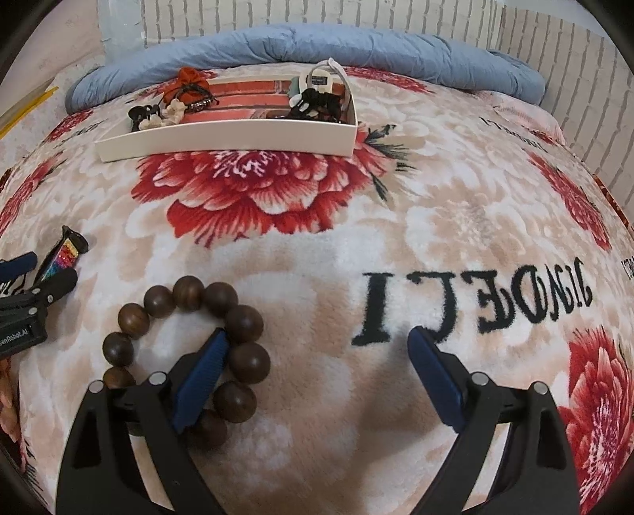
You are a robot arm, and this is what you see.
**I'm checking: point [264, 357] further than 7 inches from the camera? Answer yes or no.**
No.

**Would you say point [155, 172] or point [275, 458] is farther from the camera?**
point [155, 172]

**Could you check which is nearer to the camera, point [409, 202] or point [270, 447]?**
point [270, 447]

**Need depth of point [317, 325] from the camera. [inches] Leave out the unit.**
4.8

